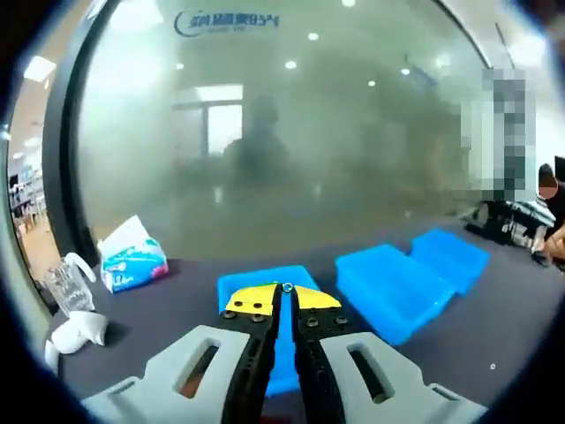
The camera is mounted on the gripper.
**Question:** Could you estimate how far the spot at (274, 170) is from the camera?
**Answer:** Roughly 35.9 cm

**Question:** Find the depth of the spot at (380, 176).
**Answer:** Roughly 43.5 cm

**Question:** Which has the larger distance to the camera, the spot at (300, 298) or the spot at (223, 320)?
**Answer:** The spot at (300, 298)

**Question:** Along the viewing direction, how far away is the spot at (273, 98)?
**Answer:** Roughly 31.9 cm

